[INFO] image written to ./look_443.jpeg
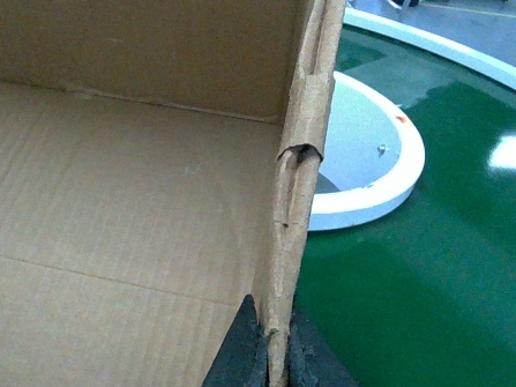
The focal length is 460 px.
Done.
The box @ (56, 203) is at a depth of 0.303 metres.
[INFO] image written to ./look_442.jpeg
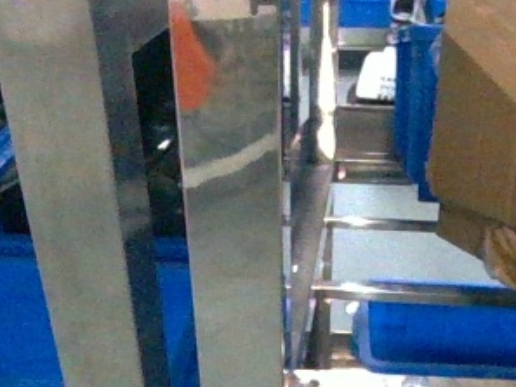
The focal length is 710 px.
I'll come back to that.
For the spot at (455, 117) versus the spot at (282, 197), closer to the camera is the spot at (282, 197).
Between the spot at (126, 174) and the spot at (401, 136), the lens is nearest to the spot at (126, 174).
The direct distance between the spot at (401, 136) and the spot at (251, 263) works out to 0.599 metres.
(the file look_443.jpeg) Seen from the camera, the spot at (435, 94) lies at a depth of 1.102 metres.
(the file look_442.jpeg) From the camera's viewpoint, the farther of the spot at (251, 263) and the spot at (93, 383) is the spot at (93, 383).
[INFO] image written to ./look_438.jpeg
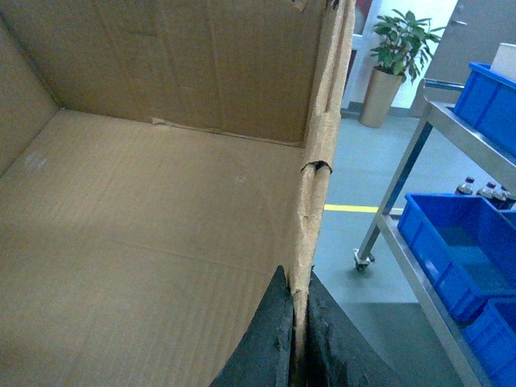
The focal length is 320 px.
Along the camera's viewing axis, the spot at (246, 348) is 0.067 metres out.
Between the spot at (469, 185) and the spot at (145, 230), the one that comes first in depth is the spot at (145, 230).
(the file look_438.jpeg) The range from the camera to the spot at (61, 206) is 0.309 metres.
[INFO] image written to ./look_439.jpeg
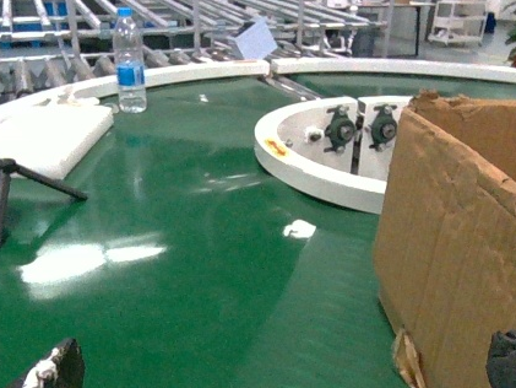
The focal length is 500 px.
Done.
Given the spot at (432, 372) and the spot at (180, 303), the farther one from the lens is the spot at (180, 303).
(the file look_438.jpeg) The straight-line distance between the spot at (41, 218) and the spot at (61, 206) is 0.020 metres.
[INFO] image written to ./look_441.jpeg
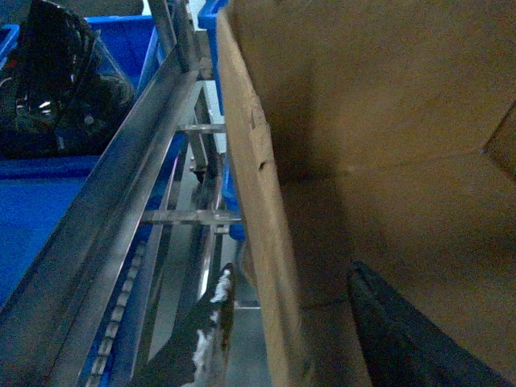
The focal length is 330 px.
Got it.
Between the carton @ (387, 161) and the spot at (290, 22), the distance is 0.217 metres.
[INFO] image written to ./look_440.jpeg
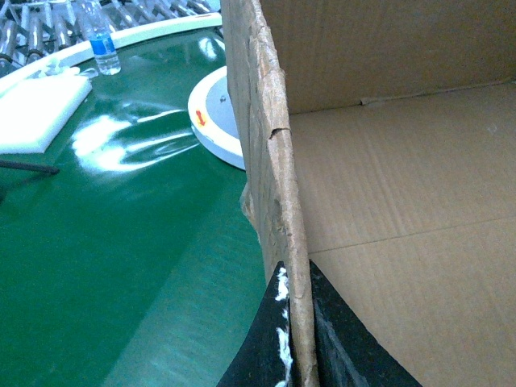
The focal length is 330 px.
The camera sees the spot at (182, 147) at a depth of 0.689 metres.
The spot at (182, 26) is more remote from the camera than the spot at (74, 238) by 0.702 metres.
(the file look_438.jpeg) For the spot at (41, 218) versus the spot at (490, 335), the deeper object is the spot at (490, 335).
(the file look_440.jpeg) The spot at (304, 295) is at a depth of 0.077 metres.
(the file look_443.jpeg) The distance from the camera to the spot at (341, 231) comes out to 0.646 metres.
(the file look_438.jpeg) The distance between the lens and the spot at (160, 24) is 0.261 metres.
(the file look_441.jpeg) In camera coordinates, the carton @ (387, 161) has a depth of 0.383 metres.
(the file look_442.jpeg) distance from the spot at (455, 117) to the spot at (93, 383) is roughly 0.317 metres
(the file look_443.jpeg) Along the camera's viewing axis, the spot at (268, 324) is 0.081 metres out.
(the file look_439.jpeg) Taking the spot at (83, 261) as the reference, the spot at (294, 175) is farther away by 0.186 metres.
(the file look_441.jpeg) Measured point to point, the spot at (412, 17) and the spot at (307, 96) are 0.097 metres apart.
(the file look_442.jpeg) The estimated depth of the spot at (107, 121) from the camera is 0.271 metres.
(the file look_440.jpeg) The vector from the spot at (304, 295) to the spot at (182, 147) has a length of 0.654 metres.
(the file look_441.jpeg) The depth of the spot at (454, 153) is 0.390 metres.
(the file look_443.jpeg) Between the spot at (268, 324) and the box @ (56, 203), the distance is 0.262 metres.
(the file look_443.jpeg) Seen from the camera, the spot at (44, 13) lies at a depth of 0.297 metres.
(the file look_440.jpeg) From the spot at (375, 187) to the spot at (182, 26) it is 1.193 metres.
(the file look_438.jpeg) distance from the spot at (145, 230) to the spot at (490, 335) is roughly 1.010 metres
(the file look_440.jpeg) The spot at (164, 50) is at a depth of 1.081 metres.
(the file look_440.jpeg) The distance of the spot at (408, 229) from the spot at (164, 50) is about 1.064 metres.
